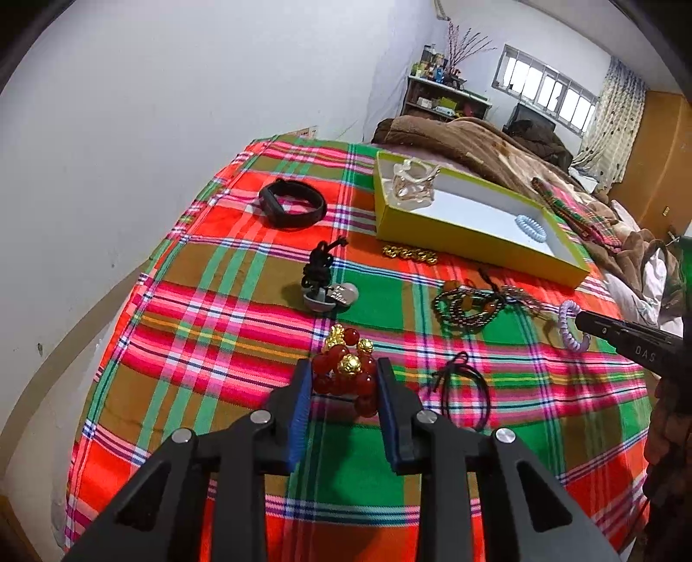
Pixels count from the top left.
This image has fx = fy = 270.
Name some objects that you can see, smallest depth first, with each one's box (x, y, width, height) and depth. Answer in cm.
- black hair tie: [429, 351, 62, 81]; 15.1 cm
- brown beaded bracelet: [432, 282, 109, 50]; 18.1 cm
- black fitness band: [259, 178, 68, 50]; 20.9 cm
- yellow white box: [373, 151, 216, 137]; 28.7 cm
- light blue spiral hair tie: [515, 214, 32, 29]; 31.5 cm
- brown blanket: [372, 115, 221, 90]; 54.5 cm

